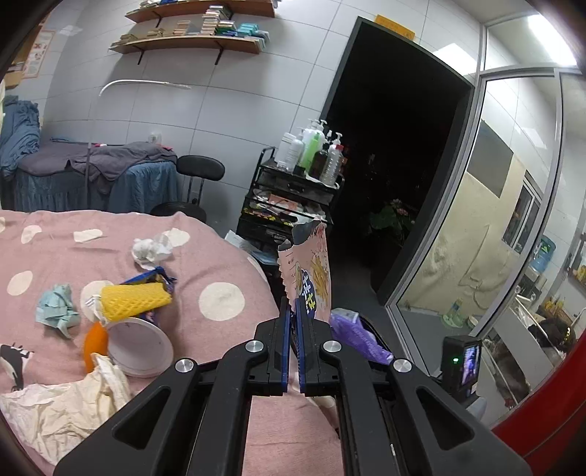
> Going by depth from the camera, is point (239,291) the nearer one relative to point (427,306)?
Yes
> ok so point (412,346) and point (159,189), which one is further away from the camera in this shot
Point (412,346)
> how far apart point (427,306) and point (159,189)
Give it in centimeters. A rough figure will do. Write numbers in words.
Two hundred nineteen centimetres
